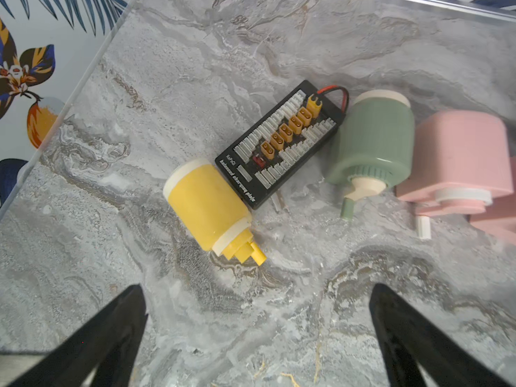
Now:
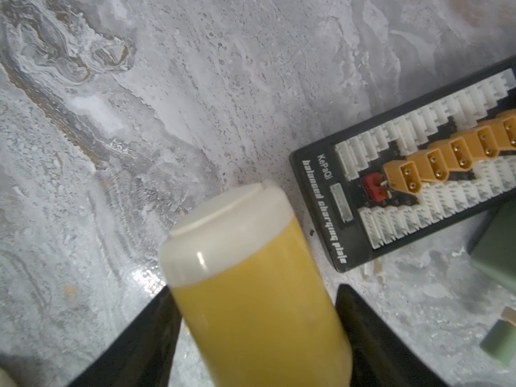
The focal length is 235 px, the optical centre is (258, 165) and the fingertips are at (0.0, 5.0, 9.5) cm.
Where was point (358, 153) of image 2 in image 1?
[246, 149]
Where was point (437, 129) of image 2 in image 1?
[278, 125]
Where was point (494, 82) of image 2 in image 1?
[295, 97]
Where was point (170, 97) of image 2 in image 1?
[151, 160]
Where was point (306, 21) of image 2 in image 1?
[209, 103]
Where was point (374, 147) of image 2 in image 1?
[252, 143]
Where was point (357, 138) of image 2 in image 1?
[242, 142]
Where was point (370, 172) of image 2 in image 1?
[253, 155]
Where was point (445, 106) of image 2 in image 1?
[278, 114]
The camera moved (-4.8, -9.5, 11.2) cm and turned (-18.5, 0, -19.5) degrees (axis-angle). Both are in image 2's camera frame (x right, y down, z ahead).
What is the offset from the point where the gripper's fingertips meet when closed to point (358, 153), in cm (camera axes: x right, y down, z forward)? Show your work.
In image 1: (246, 149)
Lens distortion: small
Corrected for the turn = (246, 149) rotated by (18.5, 0, 19.5) degrees = (265, 66)
Disparity in x = 265 − 358 = -93 px
Pixels from centre = 265 − 258 = 7 px
Depth = (focal length × move right − pixels from centre × move ahead) / disparity = (235 × (-4.8) − 7 × 11.2) / (-93) = (-1128 − 78.4) / (-93) = -1206.4 / (-93) = 13.0 cm
Right of the camera = (x − centre x) × depth / focal length = (358 − 258) × 13.0 / 235 = 5.5 cm
Down from the camera = (y − centre y) × depth / focal length = (153 − 165) × 13.0 / 235 = -0.7 cm
From the fingertips = (right, down, depth) − fingertips = (5.5, -0.7, 13.0) − (0.0, 5.0, 9.5) = (5.5, -5.7, 3.5) cm
If I closed now, would that point be between the fingertips? no
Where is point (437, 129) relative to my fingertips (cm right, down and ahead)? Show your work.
In image 1: (278, 125)
Lens distortion: small
Corrected for the turn = (278, 125) rotated by (18.5, 0, 19.5) degrees = (308, 51)
Disparity in x = 308 − 437 = -129 px
Pixels from centre = 308 − 258 = 50 px
Depth = (focal length × move right − pixels from centre × move ahead) / disparity = (235 × (-4.8) − 50 × 11.2) / (-129) = (-1128 − 560) / (-129) = -1688 / (-129) = 13.1 cm
Right of the camera = (x − centre x) × depth / focal length = (437 − 258) × 13.1 / 235 = 10.0 cm
Down from the camera = (y − centre y) × depth / focal length = (129 − 165) × 13.1 / 235 = -2.0 cm
From the fingertips = (right, down, depth) − fingertips = (10.0, -2.0, 13.1) − (0.0, 5.0, 9.5) = (10.0, -7.0, 3.6) cm
If I closed now, would that point be between the fingertips? no
